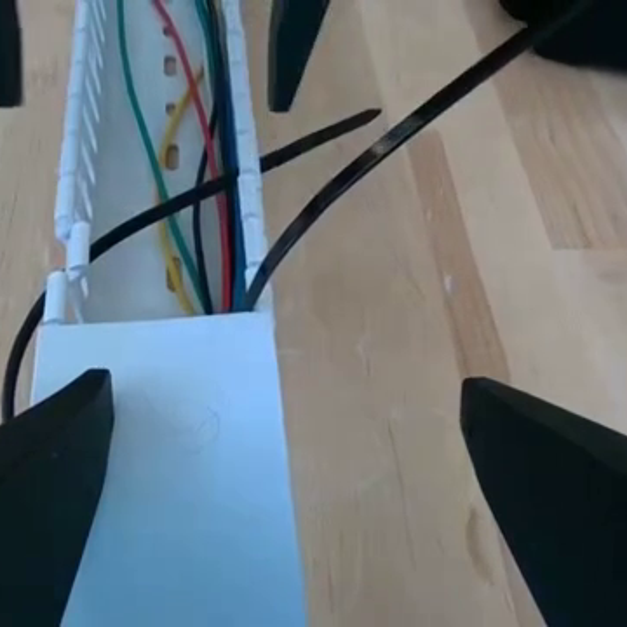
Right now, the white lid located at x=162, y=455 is 2.9 centimetres from the gripper tips.
